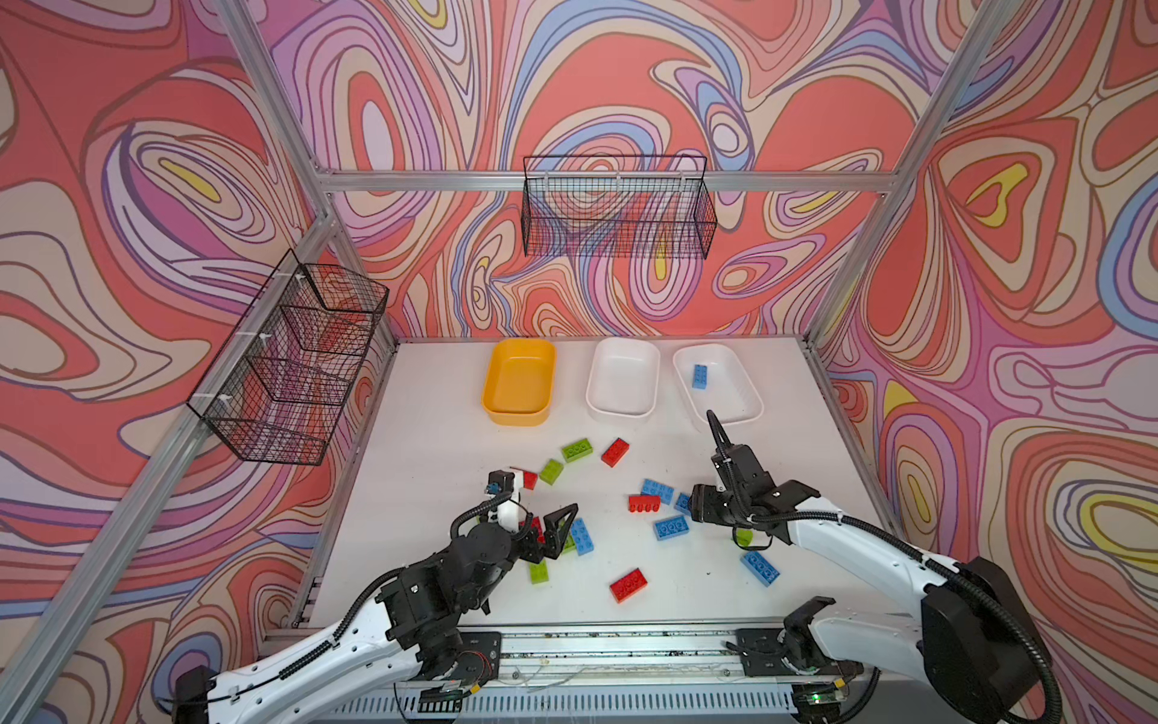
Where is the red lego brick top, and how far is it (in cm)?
(612, 456), 99.1 cm
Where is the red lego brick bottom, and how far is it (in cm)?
(623, 589), 80.8 cm
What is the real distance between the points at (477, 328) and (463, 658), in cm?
81.4
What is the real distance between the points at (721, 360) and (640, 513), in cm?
47.0
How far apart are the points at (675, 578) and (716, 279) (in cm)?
73.9
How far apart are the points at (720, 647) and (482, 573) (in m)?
0.485
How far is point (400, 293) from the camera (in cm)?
116.8
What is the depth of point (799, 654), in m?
0.662
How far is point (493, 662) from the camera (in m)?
0.731
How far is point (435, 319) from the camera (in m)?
1.236
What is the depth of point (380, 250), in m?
1.061
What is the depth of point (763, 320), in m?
1.270
